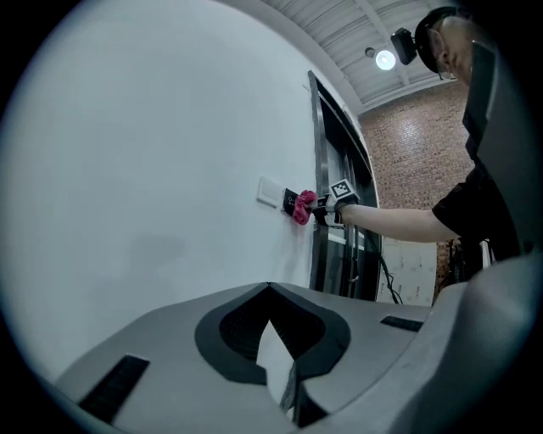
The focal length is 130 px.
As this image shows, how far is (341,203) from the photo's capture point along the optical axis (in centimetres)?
39.3

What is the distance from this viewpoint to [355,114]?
2627mm

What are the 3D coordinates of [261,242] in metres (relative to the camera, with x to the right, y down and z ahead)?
(-0.023, 0.084, 0.369)

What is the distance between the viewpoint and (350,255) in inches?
40.84

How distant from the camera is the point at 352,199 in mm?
390

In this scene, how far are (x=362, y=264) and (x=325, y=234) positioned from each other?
1502 millimetres

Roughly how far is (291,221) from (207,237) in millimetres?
292

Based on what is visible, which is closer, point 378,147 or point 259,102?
point 259,102

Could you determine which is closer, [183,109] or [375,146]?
[183,109]

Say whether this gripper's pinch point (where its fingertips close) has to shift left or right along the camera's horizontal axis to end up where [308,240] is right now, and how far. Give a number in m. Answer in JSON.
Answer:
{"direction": "right", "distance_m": 0.152}

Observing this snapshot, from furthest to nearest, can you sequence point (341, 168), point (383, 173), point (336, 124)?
point (383, 173), point (341, 168), point (336, 124)

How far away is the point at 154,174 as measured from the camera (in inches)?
8.49

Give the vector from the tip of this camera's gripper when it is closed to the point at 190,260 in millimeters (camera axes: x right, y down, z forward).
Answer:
(-180, 50, 135)

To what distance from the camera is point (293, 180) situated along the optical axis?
500 mm

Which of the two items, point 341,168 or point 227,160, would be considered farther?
point 341,168

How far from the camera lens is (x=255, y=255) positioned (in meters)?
0.35

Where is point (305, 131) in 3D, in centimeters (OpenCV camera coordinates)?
(19.7, -45.7, 63.5)

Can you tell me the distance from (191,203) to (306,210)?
0.38 meters

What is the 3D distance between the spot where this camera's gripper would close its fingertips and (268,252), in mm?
276

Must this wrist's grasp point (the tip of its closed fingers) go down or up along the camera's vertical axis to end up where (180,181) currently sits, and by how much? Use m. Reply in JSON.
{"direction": "up", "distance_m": 0.124}

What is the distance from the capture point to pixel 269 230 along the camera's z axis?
1.290 feet

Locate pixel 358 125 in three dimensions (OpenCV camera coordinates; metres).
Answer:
(2.361, -2.334, 2.627)

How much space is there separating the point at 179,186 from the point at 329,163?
1.29 metres

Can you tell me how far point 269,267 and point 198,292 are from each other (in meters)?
0.21

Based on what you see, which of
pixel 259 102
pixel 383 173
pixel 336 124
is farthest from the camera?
pixel 383 173

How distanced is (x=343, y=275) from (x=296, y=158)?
43.01 inches

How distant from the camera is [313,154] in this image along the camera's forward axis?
2.130ft
